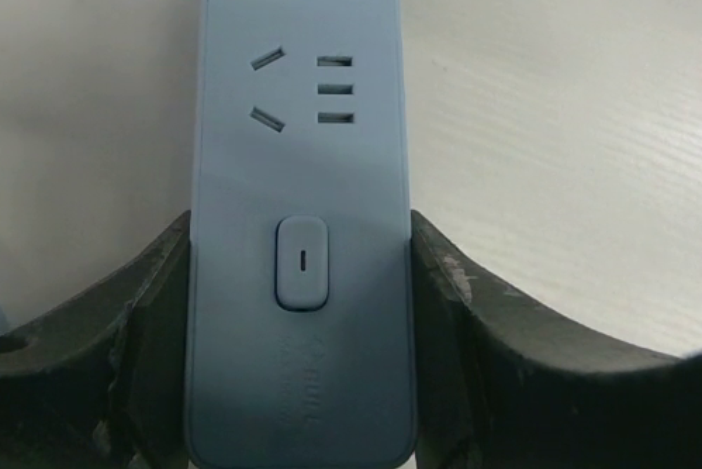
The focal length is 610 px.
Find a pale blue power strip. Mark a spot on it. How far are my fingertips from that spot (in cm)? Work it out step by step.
Where the fingertips would meet: at (304, 223), depth ≈ 14.9 cm
Pale blue power strip: at (300, 341), depth ≈ 11.4 cm
Forward = object depth − fingertip depth = 11.4 − 14.9 = -3.5 cm
Right of the fingertips ≈ 0.0 cm
Down from the fingertips ≈ 1.8 cm
Distance = √(forward² + right² + down²) = √((-3.5)² + 0.0² + 1.8²) = 3.9 cm
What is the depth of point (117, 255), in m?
0.148
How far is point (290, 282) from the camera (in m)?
0.116
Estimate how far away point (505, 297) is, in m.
0.090
